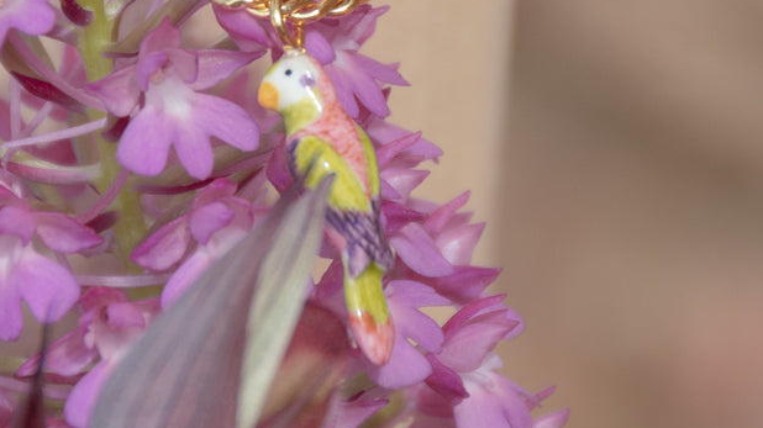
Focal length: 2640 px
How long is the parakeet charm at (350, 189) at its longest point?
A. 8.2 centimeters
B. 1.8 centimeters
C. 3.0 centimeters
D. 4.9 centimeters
B

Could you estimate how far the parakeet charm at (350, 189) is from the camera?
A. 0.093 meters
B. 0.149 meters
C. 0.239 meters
B

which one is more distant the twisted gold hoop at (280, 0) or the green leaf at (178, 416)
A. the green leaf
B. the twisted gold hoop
B

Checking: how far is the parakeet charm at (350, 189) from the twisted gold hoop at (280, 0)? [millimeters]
16 millimeters

